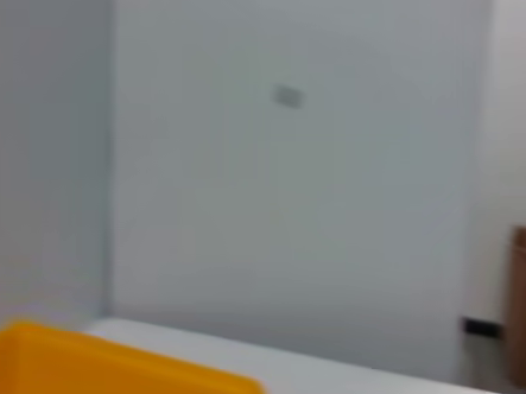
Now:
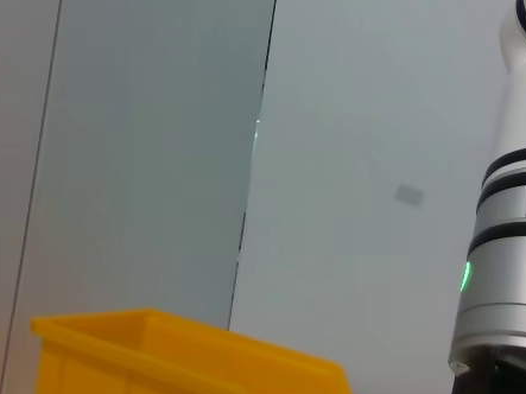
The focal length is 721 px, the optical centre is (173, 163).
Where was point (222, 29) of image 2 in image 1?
out of view
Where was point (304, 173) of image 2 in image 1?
[135, 47]
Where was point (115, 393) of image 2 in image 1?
out of view
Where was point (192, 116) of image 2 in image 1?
out of view
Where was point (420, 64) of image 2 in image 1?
out of view
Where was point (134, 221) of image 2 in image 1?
out of view
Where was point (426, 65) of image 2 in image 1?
out of view
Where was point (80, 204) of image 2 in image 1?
out of view
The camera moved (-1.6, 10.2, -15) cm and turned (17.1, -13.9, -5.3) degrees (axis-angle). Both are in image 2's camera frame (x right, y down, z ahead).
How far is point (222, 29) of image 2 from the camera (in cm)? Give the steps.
Same point in image 1: out of view, so can't triangulate
Depth ≈ 84.5 cm
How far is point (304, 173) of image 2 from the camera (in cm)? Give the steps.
Same point in image 1: (135, 47)
Lens distortion: small
With the camera's turn undone = (135, 47) rotated by (-17.1, 13.9, 5.3) degrees = (314, 270)
Shift in y = 270 - 173 = 97 px
Pixels from centre = 270 - 163 = 107 px
Depth = (focal length × move down - pixels from centre × move ahead) / shift = (721 × 10.2 - 107 × (-15)) / 97 = (7354.2 - (-1605)) / 97 = 8959.2 / 97 = 92.4 cm
